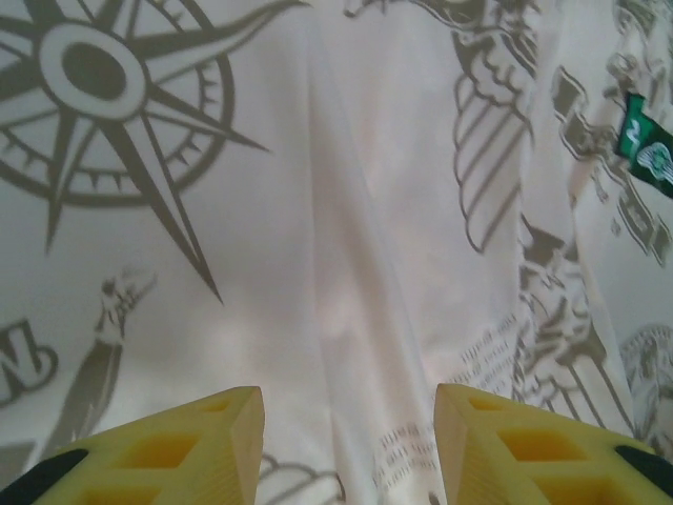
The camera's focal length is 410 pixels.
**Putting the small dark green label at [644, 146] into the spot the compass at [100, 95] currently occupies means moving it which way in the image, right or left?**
left

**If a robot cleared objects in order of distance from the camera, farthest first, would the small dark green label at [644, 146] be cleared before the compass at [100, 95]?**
yes

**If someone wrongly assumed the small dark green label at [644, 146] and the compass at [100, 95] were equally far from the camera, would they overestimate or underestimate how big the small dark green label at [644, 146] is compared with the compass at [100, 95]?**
underestimate

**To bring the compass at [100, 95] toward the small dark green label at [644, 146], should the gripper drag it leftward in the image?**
no

